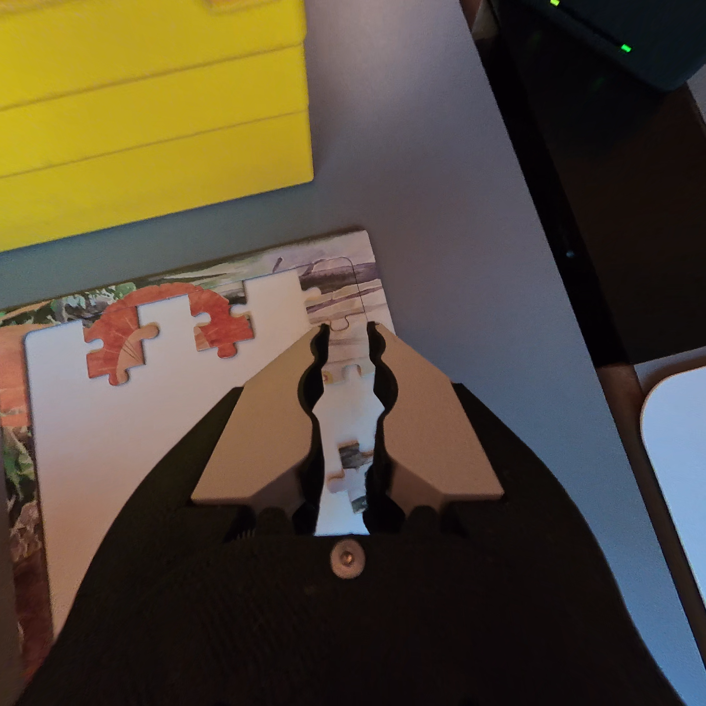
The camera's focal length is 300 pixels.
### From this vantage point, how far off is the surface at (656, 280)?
Depth: 16.7 centimetres.

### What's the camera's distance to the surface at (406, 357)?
Roughly 10.9 centimetres.

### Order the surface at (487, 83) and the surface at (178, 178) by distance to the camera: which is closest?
Closer: the surface at (178, 178)

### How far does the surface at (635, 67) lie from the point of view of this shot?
Depth: 17.9 centimetres.

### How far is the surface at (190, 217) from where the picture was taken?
I'd estimate 17.5 centimetres.

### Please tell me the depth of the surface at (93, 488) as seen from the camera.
Close to 15.4 centimetres.

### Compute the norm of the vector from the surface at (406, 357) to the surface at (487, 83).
19.6 centimetres

